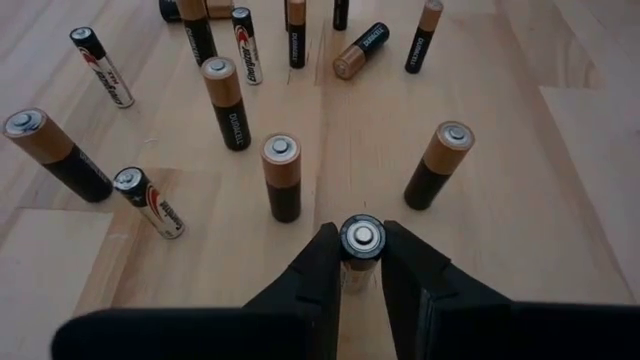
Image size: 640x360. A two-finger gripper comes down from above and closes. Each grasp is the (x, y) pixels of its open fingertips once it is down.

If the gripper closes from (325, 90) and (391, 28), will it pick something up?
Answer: Yes

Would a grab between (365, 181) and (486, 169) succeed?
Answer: Yes

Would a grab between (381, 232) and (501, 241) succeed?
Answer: No

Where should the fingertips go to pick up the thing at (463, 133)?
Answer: [[388, 177], [467, 180]]

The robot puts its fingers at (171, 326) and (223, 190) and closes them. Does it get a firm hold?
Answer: No

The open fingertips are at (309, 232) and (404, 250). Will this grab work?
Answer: No

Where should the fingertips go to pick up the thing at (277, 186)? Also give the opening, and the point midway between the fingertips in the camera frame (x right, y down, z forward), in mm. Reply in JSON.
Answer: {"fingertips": [[242, 195], [326, 185]], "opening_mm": 36, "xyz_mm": [-16, 3, 138]}

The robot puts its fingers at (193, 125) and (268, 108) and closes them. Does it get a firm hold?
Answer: Yes

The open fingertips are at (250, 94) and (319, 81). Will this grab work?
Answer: No

